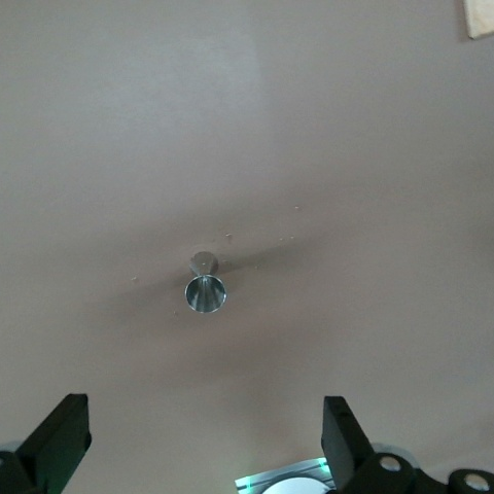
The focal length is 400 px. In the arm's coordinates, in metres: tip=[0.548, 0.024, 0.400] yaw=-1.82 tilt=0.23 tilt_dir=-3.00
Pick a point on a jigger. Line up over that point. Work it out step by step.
Jigger: at (207, 288)
Where the gripper would land: (199, 209)
Offset right in the image ~ 0.005 m
Offset up in the image ~ -0.074 m
Image right, in the arm's axes = (cos(yaw), sin(yaw)) = (cos(-1.82), sin(-1.82)) = (-0.247, -0.969)
Image up, in the arm's axes = (-sin(yaw), cos(yaw)) = (0.969, -0.247)
Move = offset right * image right + offset up * image up = 0.005 * (-0.247, -0.969) + (-0.074) * (0.969, -0.247) = (-0.073, 0.013) m
Goal = tip + move = (0.548, 0.024) + (-0.073, 0.013) = (0.475, 0.037) m
Length of the move = sqrt((-0.073)**2 + 0.013**2) = 0.074 m
Lined up to begin with (within 0.02 m)? 0.074 >= 0.02, so no
